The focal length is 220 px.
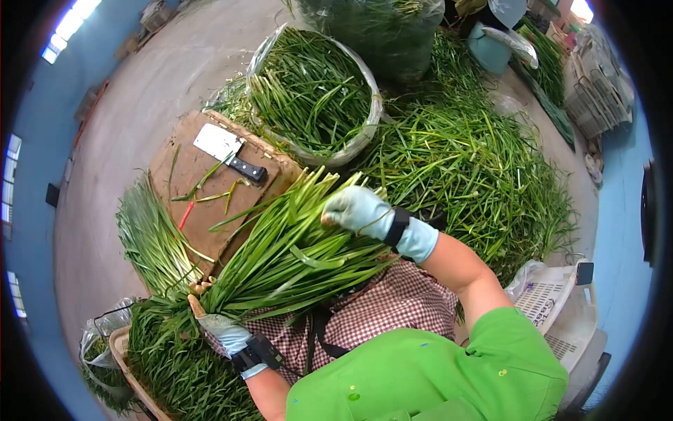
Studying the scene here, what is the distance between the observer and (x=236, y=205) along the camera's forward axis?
429 millimetres

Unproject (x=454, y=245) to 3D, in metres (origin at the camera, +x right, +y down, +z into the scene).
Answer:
(0.190, 0.049, 0.286)

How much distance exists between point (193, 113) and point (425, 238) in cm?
68.9

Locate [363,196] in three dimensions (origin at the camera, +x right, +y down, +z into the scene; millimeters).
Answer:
(48, -24, 315)

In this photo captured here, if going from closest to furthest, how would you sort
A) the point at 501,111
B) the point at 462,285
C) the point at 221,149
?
the point at 462,285 → the point at 221,149 → the point at 501,111

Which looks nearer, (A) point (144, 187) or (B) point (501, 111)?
(A) point (144, 187)

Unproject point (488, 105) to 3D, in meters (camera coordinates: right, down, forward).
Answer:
(0.721, -0.488, 0.692)

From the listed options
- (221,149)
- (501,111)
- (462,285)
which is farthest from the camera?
(501,111)

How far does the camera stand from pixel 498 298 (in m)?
0.208

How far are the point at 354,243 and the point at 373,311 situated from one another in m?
0.143

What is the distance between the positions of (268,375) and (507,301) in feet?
1.287

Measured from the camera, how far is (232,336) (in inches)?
11.99

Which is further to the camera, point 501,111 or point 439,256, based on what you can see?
point 501,111

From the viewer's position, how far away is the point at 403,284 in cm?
40.3

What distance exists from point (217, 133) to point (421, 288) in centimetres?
60.5

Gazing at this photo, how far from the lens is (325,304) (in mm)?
461

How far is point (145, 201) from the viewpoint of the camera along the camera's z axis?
452 millimetres

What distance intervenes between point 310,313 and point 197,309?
27.3 centimetres

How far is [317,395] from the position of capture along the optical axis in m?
0.185

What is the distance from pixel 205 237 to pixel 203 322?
0.198 metres

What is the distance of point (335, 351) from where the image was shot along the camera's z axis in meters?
0.342

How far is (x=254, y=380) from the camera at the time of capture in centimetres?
27.1
